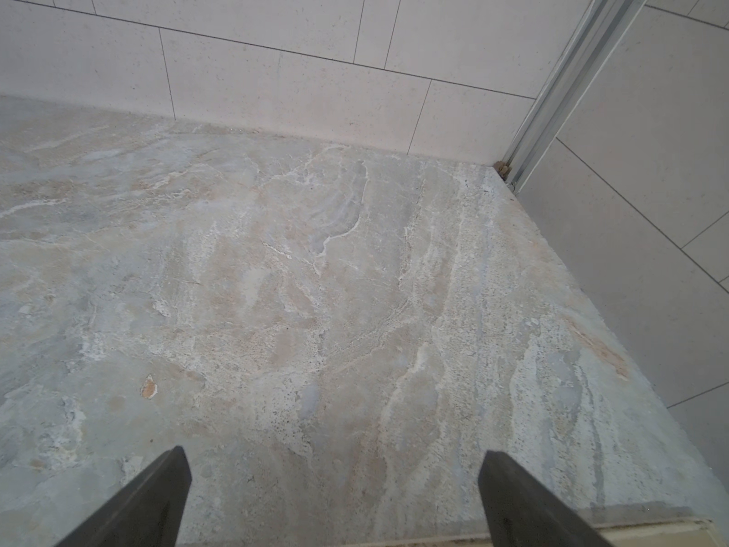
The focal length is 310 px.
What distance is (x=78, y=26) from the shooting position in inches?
11.95

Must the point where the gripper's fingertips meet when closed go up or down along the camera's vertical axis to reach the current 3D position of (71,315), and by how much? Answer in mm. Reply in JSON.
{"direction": "up", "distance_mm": 31}

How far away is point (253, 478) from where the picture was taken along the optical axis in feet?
0.462

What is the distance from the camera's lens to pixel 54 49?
12.15 inches

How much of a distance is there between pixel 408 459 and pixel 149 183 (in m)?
0.298

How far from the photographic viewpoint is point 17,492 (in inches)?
4.44

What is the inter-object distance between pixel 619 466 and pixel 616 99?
35.1 cm

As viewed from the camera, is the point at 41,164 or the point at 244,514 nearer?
the point at 244,514

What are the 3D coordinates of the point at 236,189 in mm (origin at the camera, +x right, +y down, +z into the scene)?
(-126, -76, 291)

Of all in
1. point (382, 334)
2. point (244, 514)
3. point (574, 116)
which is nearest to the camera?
point (244, 514)

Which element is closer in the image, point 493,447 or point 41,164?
point 493,447

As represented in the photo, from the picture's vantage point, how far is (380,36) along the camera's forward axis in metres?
0.357

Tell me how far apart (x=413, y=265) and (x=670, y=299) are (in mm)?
233

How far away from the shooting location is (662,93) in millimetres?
333

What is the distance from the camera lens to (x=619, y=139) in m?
0.363

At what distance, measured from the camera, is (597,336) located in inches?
10.75

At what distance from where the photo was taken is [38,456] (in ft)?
0.402

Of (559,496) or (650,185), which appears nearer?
(559,496)

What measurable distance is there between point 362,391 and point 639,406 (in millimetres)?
201

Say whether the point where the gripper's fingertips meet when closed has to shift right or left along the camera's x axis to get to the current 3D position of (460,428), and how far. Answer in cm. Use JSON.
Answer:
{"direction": "right", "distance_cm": 6.6}

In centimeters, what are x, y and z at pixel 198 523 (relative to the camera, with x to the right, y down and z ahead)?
(-7.4, 10.3, 12.4)

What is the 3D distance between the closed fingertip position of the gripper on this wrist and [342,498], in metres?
0.073

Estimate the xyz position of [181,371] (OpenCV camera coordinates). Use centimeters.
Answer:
(-10.6, 5.3, 16.5)

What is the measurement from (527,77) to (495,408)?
0.389 m

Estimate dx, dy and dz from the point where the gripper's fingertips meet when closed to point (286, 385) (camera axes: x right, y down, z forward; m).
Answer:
(-0.037, 0.008, 0.084)

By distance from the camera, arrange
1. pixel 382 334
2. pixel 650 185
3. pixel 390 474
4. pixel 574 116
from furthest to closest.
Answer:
pixel 574 116
pixel 650 185
pixel 382 334
pixel 390 474

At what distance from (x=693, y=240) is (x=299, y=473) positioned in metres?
0.366
